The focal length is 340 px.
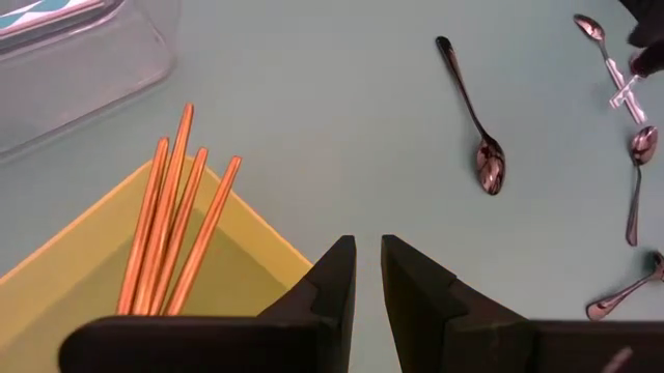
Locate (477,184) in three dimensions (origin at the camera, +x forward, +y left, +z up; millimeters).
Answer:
(318, -136, 5)

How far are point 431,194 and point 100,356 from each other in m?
0.281

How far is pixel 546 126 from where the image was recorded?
1.239ft

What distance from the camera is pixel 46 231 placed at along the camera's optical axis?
0.186m

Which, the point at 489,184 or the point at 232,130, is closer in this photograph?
the point at 232,130

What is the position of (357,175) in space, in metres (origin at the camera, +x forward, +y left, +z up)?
(0.271, -0.018, 0.012)

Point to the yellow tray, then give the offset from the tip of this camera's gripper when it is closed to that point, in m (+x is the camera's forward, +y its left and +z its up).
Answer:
(62, 290), offset (0.068, 0.156, -0.035)

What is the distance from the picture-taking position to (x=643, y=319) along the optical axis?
0.365 metres

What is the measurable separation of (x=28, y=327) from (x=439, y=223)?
279 millimetres

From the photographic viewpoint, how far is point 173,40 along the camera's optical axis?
0.238 meters

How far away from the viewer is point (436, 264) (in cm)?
8.3

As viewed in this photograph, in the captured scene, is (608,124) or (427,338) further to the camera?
(608,124)

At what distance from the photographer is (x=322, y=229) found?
24.9cm

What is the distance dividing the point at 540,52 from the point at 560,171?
15.2 cm

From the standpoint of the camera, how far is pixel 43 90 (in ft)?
0.654

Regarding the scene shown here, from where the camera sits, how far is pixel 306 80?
10.76 inches

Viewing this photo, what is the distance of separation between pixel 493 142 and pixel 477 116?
1.26 inches

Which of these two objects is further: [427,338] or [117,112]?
[117,112]
